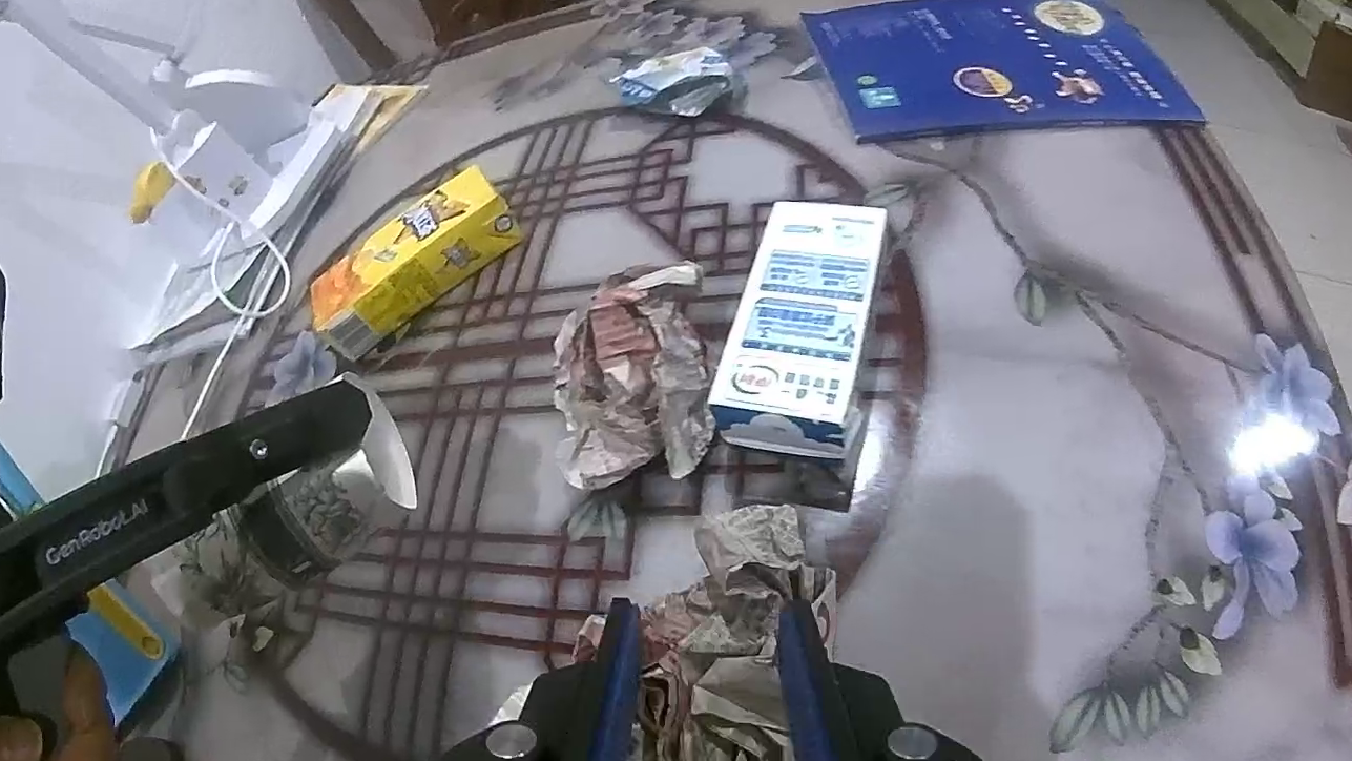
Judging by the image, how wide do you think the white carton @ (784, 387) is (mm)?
50
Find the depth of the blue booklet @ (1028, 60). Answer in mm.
333
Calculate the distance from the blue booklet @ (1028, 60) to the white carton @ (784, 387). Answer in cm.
32.6
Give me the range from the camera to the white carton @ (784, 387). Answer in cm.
22.9
